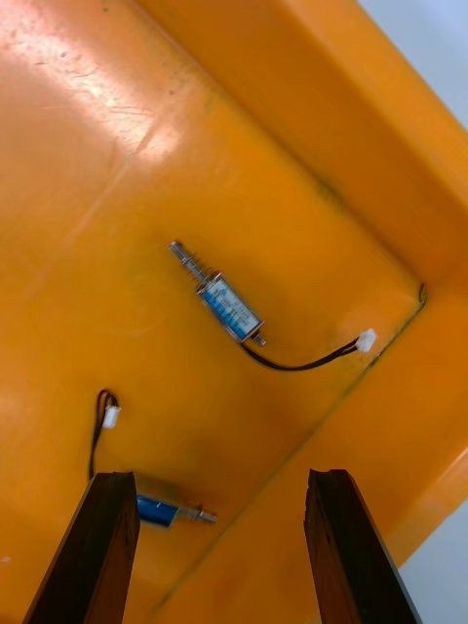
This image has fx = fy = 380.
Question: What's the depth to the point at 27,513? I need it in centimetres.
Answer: Its depth is about 18.5cm.

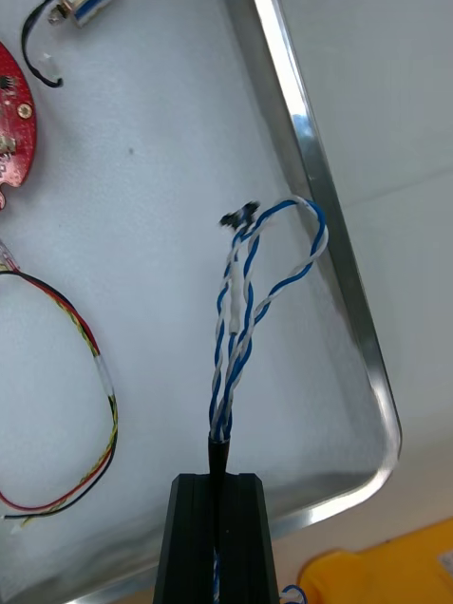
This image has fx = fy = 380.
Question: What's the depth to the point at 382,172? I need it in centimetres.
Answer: Its depth is about 21.3cm.

